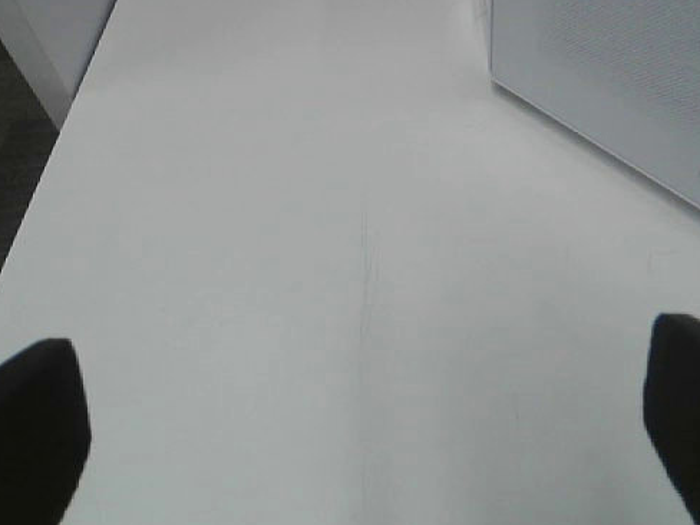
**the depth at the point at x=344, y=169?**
Approximately 51.0 centimeters.

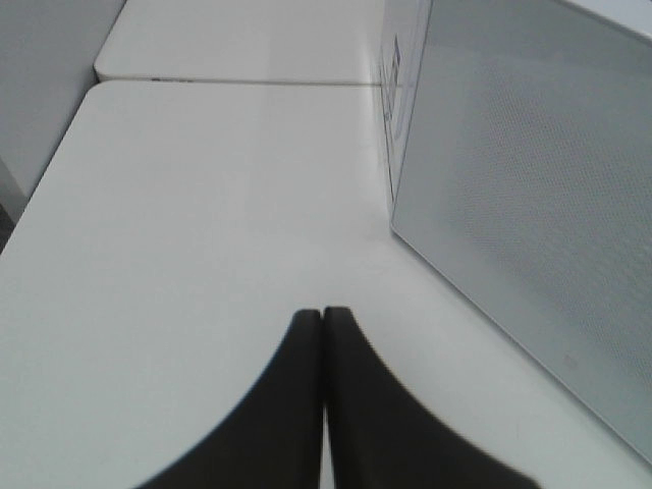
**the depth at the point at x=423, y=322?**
Approximately 41.2 centimeters.

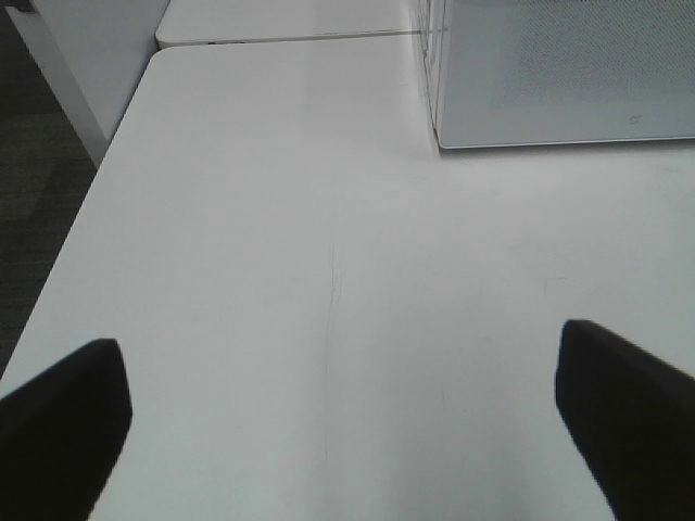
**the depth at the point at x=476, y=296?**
Approximately 43.3 centimeters.

